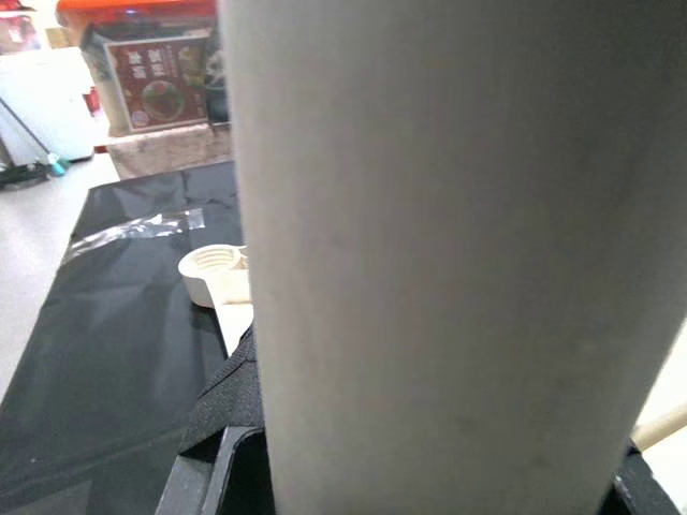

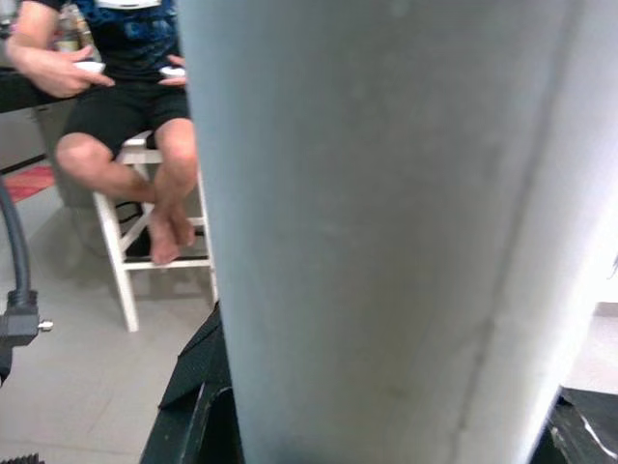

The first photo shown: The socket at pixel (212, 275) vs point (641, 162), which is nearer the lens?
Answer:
Point (641, 162).
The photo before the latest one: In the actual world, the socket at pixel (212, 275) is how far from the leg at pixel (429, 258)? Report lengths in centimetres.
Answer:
Close to 35.7 cm.
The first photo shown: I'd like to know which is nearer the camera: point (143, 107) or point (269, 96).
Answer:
Pretty sure it's point (269, 96).
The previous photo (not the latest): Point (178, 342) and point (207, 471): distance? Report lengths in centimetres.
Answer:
Around 32.7 cm, point to point.
